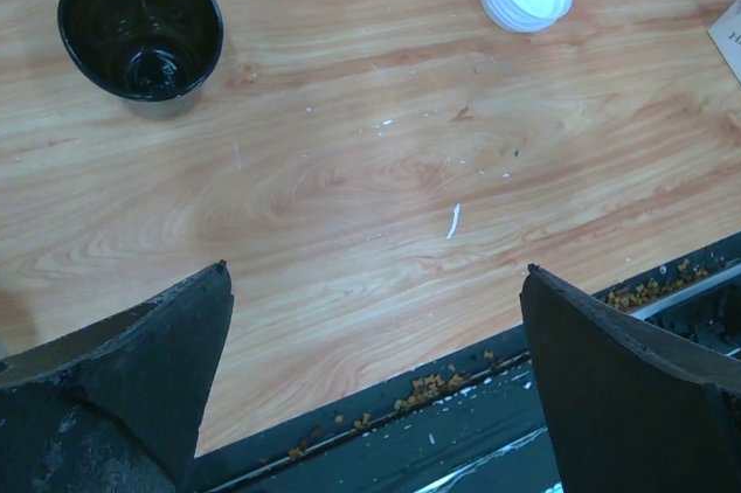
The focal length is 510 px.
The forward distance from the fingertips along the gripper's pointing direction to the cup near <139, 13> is 234 millimeters.
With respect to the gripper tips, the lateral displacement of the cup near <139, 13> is 160 millimeters left.
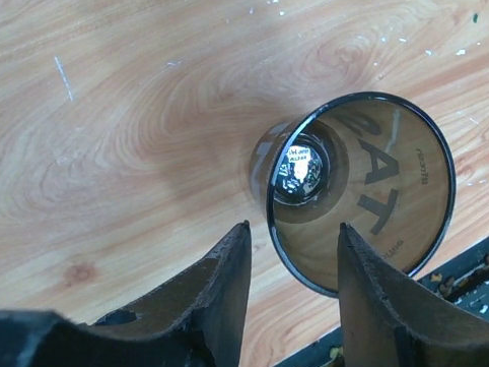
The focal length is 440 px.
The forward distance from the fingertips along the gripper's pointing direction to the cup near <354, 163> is 88 millimeters.
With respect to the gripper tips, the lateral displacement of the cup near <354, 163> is 34 millimeters right.
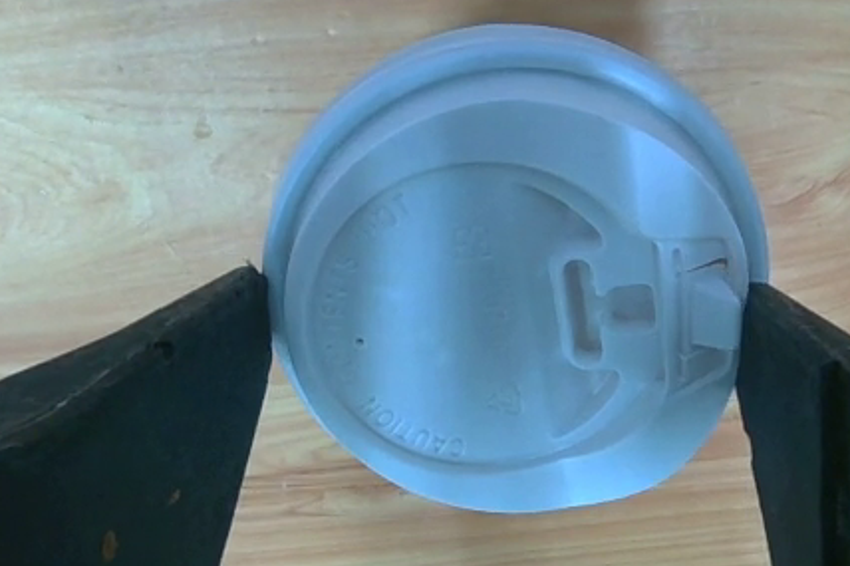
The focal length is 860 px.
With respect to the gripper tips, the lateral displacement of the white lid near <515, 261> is 3 millimeters right.
